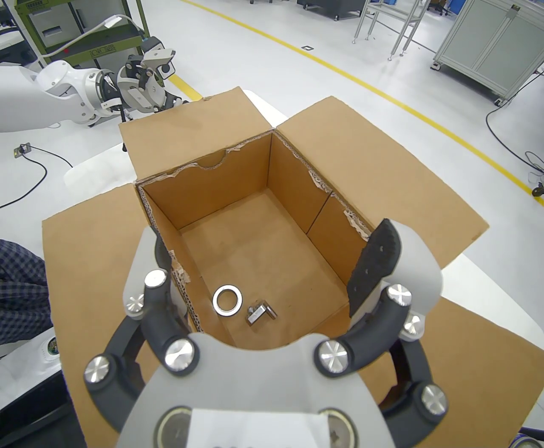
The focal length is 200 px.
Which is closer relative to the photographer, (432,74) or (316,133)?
(316,133)

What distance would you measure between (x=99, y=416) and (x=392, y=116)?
2.304 m

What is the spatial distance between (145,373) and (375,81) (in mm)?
2744

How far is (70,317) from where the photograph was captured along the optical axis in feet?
0.636

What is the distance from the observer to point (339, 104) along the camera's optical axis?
0.328 metres

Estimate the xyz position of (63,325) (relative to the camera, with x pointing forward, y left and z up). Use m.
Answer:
(0.190, 0.202, -0.115)

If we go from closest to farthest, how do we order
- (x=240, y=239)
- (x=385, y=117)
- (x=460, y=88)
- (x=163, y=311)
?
1. (x=163, y=311)
2. (x=240, y=239)
3. (x=385, y=117)
4. (x=460, y=88)

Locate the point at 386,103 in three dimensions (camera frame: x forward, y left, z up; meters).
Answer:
(1.846, -1.180, 1.053)

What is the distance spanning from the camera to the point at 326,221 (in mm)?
323

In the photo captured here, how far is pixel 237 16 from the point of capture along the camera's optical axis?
2.678 meters

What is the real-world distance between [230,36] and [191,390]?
3.146 meters

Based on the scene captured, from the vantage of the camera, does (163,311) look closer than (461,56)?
Yes

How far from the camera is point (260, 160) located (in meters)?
0.372

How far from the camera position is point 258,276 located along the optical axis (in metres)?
0.373

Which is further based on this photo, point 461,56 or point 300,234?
point 461,56

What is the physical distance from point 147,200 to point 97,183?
0.297 metres

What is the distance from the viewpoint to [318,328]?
1.085ft

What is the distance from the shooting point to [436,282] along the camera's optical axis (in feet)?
0.235

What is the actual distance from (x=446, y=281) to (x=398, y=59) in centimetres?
319.9

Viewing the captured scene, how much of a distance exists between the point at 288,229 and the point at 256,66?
7.187ft

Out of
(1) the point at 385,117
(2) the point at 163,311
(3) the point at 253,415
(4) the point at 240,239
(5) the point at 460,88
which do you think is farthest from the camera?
(5) the point at 460,88

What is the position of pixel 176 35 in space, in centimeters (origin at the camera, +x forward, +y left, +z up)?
(224.4, 100.7, 208.0)

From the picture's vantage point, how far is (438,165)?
1.458 metres
